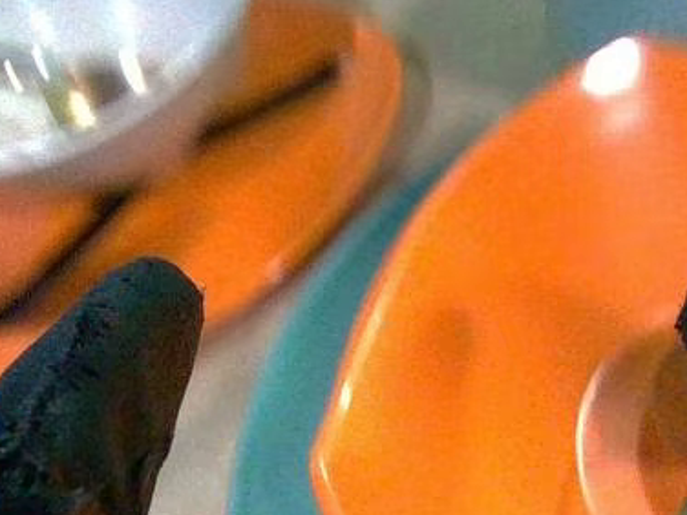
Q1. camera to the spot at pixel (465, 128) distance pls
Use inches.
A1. 10.9 inches

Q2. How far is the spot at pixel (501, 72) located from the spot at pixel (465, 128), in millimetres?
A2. 33 millimetres

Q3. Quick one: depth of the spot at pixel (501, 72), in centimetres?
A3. 29.0 centimetres

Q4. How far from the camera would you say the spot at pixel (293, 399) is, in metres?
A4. 0.199 metres

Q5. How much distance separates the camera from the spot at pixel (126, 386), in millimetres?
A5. 78 millimetres

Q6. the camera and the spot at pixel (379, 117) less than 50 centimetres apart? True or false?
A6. true

